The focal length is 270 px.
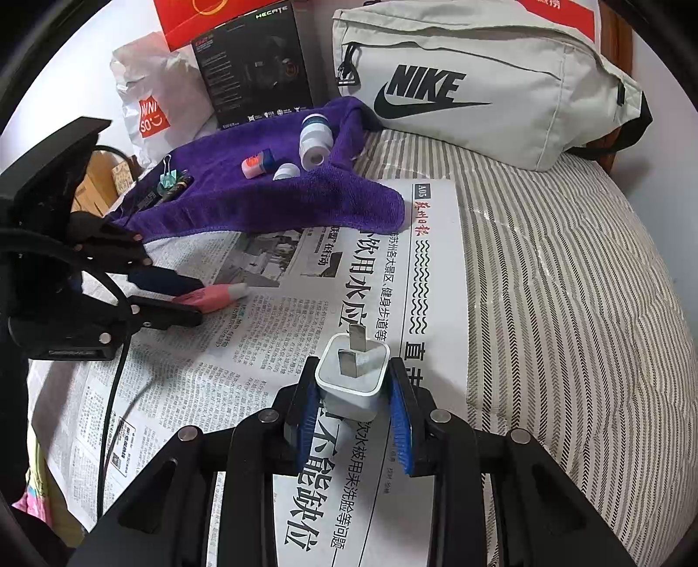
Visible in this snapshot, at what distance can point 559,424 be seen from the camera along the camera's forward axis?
0.094 metres

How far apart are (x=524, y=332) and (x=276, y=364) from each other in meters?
0.137

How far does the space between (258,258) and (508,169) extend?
0.861 feet

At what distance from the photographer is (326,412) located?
0.117m

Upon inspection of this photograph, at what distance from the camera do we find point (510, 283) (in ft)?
0.483

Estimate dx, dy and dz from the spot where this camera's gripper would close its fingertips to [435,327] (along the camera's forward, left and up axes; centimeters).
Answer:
(0.7, -4.1, 2.0)

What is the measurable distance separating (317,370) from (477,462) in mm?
66

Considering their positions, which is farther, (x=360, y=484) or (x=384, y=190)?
(x=384, y=190)

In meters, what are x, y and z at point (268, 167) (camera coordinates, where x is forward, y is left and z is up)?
(0.250, 0.091, 0.136)

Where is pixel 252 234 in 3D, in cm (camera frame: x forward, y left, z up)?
(20.7, 8.5, 5.1)

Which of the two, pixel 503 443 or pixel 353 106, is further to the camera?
pixel 353 106

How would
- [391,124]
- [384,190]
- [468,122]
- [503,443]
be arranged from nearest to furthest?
1. [503,443]
2. [384,190]
3. [468,122]
4. [391,124]

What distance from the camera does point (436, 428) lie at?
0.073 metres

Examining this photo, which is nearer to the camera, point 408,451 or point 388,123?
point 408,451

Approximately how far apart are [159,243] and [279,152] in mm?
180

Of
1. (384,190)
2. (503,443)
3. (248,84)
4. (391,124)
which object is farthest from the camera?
(248,84)

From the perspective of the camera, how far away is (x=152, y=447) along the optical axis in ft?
0.358

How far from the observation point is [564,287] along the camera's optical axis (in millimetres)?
140

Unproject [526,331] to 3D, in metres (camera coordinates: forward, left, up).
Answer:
(0.127, -0.096, -0.020)

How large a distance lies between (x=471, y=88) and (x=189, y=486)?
334 mm

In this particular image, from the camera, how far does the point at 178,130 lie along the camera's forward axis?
1.190 ft

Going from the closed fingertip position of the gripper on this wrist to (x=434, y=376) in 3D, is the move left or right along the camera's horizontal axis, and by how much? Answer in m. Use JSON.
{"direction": "right", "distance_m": 0.037}

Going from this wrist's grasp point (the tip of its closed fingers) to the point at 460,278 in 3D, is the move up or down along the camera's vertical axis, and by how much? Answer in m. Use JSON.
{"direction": "up", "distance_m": 0.047}

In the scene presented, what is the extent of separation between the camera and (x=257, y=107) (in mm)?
379

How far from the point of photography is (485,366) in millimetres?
121

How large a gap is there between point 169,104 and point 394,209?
48.6cm

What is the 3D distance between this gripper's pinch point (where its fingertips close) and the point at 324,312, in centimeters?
4.0
